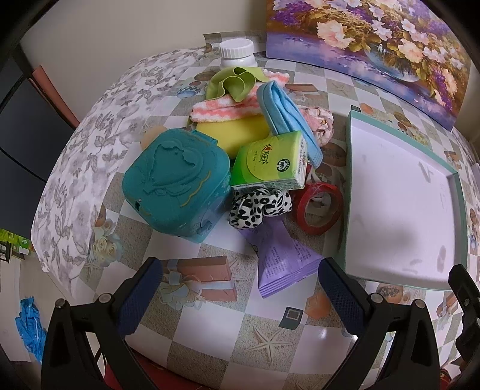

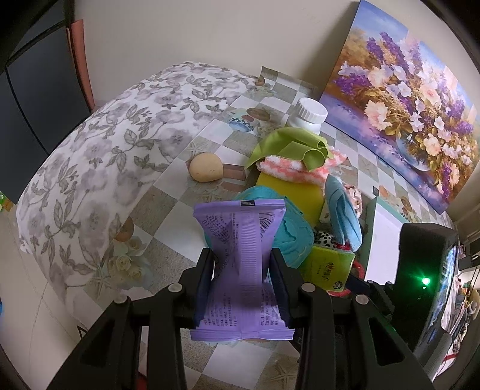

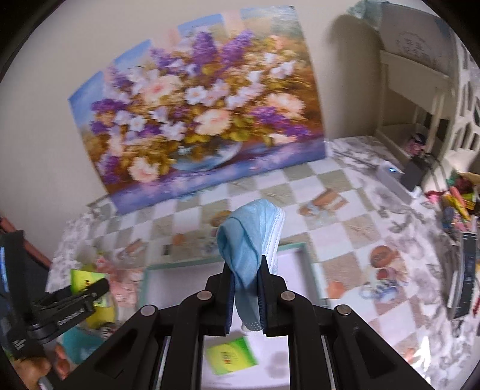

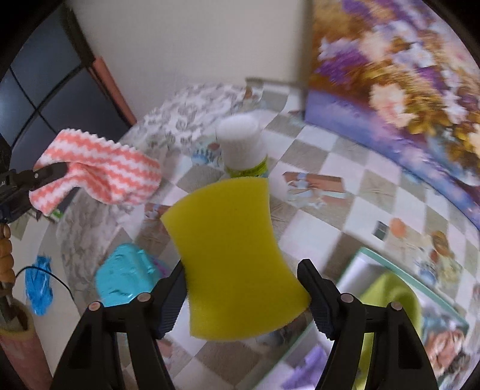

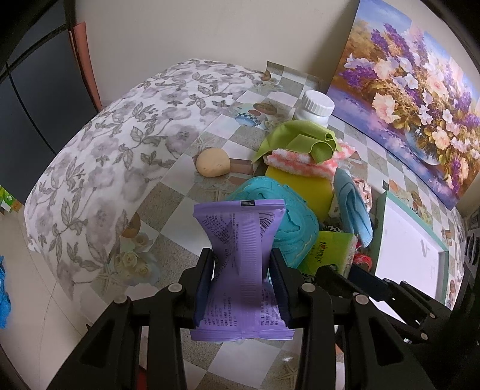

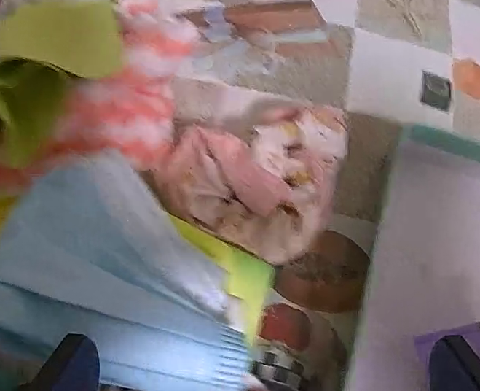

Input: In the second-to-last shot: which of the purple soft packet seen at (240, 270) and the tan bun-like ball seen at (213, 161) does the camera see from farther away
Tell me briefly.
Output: The tan bun-like ball lies farther out.
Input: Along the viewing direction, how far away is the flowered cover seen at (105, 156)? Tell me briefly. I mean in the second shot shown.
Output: The depth is 262 mm.
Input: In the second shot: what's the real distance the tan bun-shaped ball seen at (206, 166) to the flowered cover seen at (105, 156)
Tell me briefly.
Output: The distance is about 200 mm.
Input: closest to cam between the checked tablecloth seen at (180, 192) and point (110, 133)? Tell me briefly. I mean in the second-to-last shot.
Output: It's the checked tablecloth seen at (180, 192).
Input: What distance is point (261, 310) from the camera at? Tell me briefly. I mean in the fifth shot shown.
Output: Somewhere near 87 mm.
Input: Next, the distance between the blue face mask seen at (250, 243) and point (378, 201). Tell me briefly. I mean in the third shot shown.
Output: 345 mm or so.
